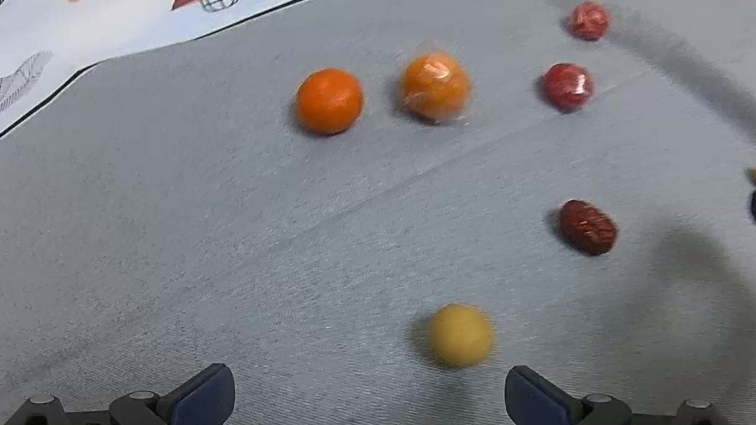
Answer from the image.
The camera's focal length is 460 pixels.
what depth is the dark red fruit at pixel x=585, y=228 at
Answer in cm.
About 20.7 centimeters.

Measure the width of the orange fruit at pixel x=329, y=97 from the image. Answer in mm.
My estimate is 37 millimeters.

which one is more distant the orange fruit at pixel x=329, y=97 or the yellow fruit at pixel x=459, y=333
The orange fruit sits farther back.

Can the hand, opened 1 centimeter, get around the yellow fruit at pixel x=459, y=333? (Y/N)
N.

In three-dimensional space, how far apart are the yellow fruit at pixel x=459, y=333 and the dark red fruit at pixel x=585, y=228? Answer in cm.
Approximately 8.8 centimeters.

